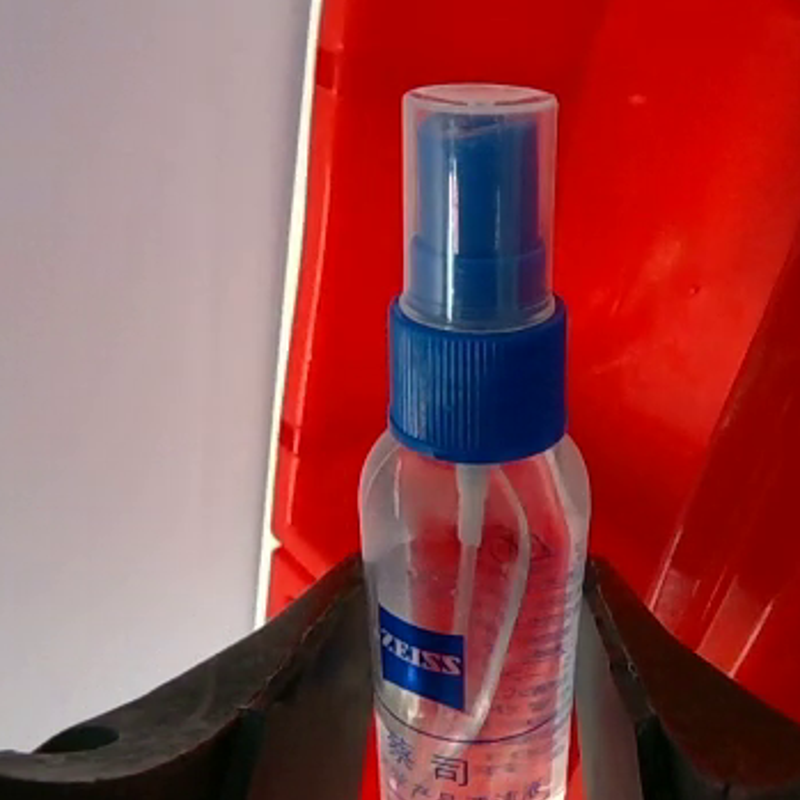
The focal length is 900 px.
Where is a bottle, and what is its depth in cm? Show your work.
Pixel: (473, 491)
Opposite edges: (361, 508), (587, 508)
Apparent size = 587 - 361 = 226 px
Physical size ≈ 3.1 cm
Distance = focal length · physical size / apparent size = 900 · 3.1 / 226 = 12.3 cm
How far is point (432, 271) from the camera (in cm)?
10.4
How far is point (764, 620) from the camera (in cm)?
14.6
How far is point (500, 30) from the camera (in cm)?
19.9
